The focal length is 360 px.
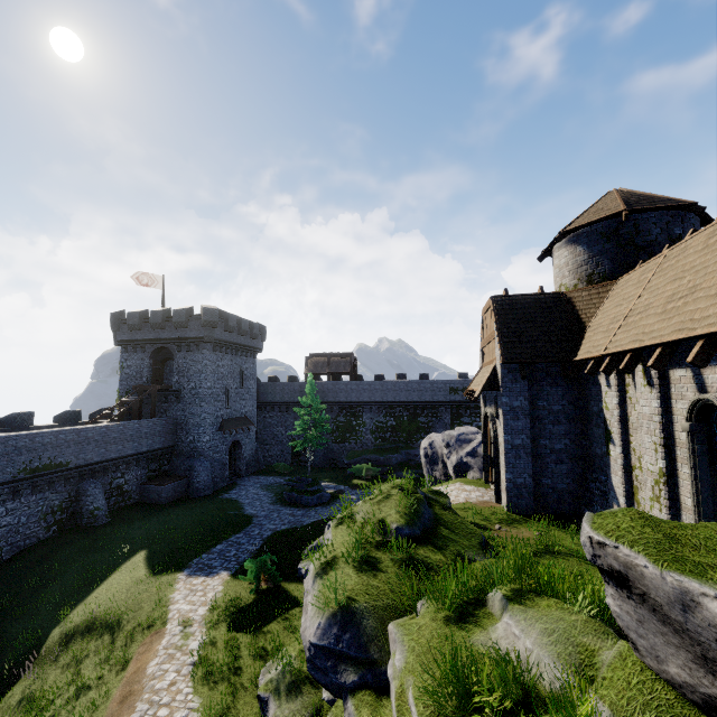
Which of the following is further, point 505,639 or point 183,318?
point 183,318

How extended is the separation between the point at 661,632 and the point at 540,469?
35.9 feet

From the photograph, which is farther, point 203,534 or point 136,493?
point 136,493

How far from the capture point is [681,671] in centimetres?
382

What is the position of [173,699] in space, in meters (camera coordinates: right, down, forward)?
(-5.38, 9.89, 10.40)

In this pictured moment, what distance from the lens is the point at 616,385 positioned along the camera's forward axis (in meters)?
11.1

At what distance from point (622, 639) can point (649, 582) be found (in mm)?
2152

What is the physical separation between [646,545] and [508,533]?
910 centimetres

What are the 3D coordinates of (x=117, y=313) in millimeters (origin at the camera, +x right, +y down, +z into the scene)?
(-23844, -4481, 35406)

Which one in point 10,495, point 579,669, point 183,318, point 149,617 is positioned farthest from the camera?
point 183,318

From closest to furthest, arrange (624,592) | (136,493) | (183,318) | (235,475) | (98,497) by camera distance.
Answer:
(624,592) < (98,497) < (136,493) < (183,318) < (235,475)

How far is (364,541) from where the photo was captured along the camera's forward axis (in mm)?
10172

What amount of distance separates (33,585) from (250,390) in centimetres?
2456

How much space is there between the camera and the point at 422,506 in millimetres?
11281

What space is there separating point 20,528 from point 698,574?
30.4 meters

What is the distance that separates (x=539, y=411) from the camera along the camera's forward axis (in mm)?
14250

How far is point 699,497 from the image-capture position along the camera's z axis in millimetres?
7988

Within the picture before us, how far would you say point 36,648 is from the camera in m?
14.6

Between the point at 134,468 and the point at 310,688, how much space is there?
2612 cm

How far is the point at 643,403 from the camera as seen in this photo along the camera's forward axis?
31.7ft

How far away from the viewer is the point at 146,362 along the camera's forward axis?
34844mm

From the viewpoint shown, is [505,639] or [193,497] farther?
[193,497]

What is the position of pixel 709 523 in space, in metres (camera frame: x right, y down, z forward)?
(4.06, 1.91, 4.14)
